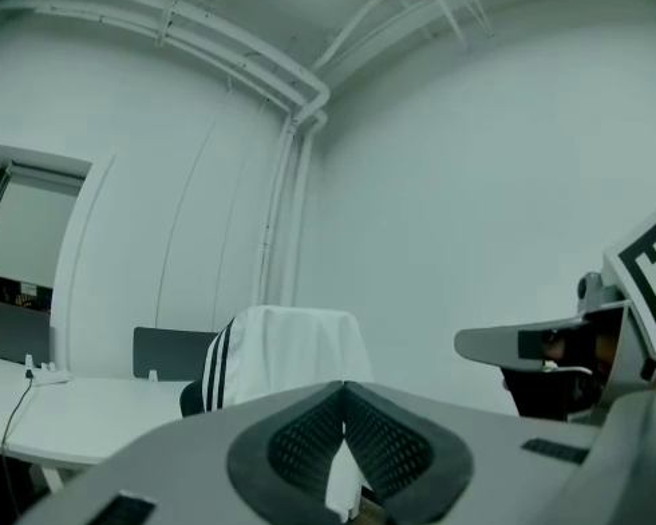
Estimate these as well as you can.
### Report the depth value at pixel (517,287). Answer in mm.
The z-distance from the camera to pixel (517,287) is 607mm.

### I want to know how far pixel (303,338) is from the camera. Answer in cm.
Pixel (303,338) sits 37.8cm from the camera.

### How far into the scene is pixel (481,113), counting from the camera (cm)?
The camera is separated from pixel (481,113) by 83.4cm.

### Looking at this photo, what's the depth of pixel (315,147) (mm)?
The camera sees pixel (315,147) at a depth of 1838mm.

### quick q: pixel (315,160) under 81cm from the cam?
No

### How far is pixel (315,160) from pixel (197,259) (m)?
The segment joining pixel (315,160) and pixel (197,259) has a length of 1.343m.

